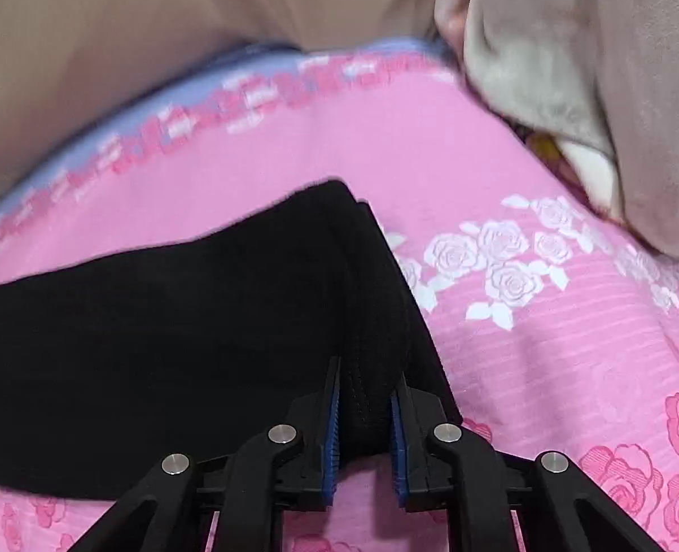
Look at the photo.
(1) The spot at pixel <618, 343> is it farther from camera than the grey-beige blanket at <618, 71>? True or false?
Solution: false
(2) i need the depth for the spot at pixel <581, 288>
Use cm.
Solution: Looks like 13.3 cm.
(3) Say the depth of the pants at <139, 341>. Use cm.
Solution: The camera is 14.6 cm from the pants at <139, 341>.
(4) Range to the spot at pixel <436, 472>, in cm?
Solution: Approximately 6.5 cm.
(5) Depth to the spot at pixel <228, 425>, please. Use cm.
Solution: Roughly 11.8 cm from the viewpoint.
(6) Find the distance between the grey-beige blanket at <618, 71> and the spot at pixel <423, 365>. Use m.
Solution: approx 0.244 m
